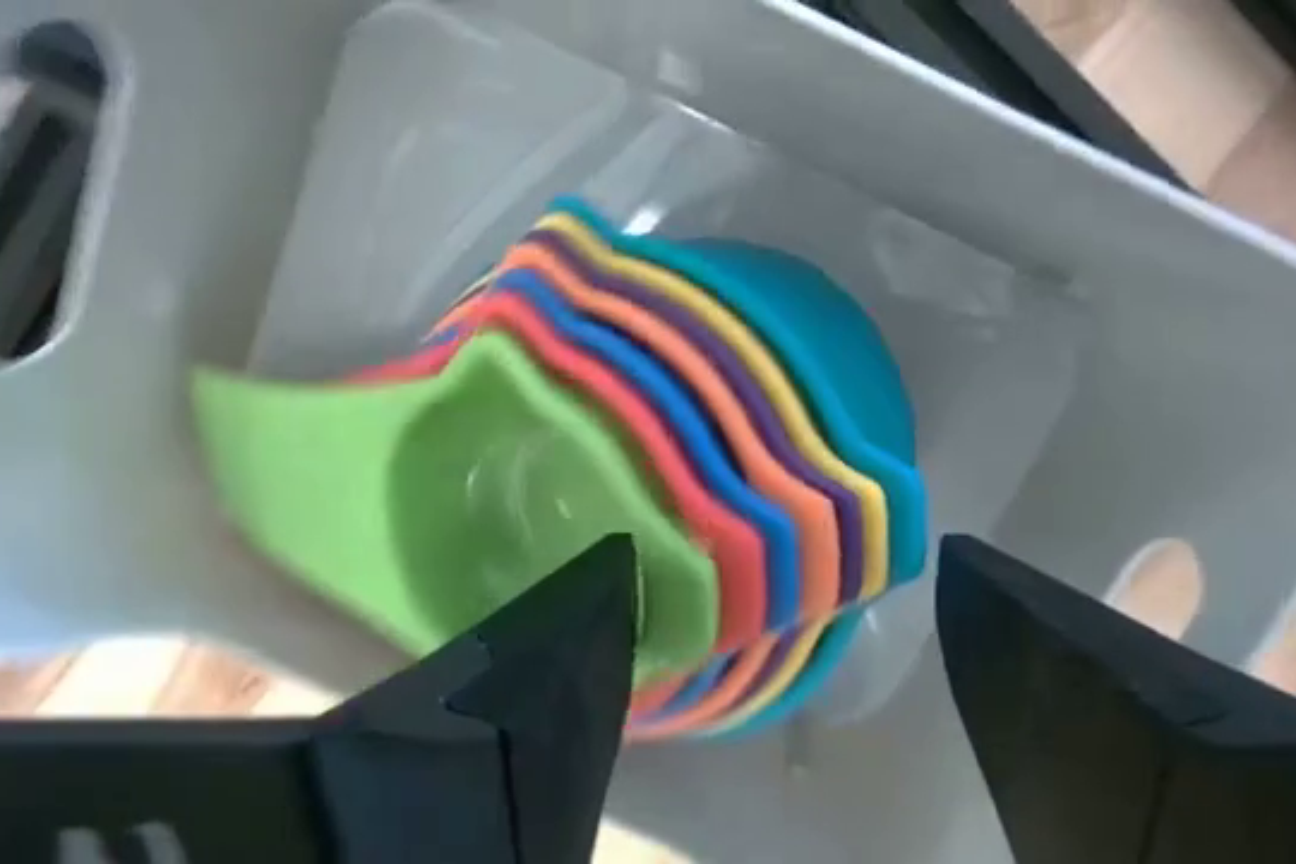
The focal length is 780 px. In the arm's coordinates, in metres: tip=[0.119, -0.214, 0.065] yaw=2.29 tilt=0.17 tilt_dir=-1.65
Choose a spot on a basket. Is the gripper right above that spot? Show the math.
Basket: pixel (1093, 313)
Where the gripper would land: (804, 442)
Error right in the image ≈ 0.063 m
Error up in the image ≈ 0.031 m
Image right, in the arm's axes = (cos(yaw), sin(yaw)) = (cos(2.29), sin(2.29)) = (-0.659, 0.752)
Image up, in the arm's axes = (-sin(yaw), cos(yaw)) = (-0.752, -0.659)
Move = error right × image right + error up × image up = 0.063 × (-0.659, 0.752) + 0.031 × (-0.752, -0.659) = (-0.065, 0.027) m
New position = tip + move = (0.119, -0.214) + (-0.065, 0.027) = (0.054, -0.187) m
Length of the move = √((-0.065)² + 0.027²) = 0.070 m
Lined up (within 0.02 m)? 0.070 ≥ 0.02, so no
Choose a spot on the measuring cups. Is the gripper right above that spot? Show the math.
Measuring cups: pixel (658, 457)
Where the gripper would land: (804, 442)
Error right in the image ≈ -0.020 m
Error up in the image ≈ 0.015 m
Image right, in the arm's axes = (cos(yaw), sin(yaw)) = (cos(2.29), sin(2.29)) = (-0.659, 0.752)
Image up, in the arm's axes = (-sin(yaw), cos(yaw)) = (-0.752, -0.659)
Move = error right × image right + error up × image up = -0.020 × (-0.659, 0.752) + 0.015 × (-0.752, -0.659) = (0.002, -0.025) m
New position = tip + move = (0.119, -0.214) + (0.002, -0.025) = (0.121, -0.239) m
Length of the move = √(0.002² + (-0.025)²) = 0.025 m
Lined up (within 0.02 m)? 0.025 ≥ 0.02, so no
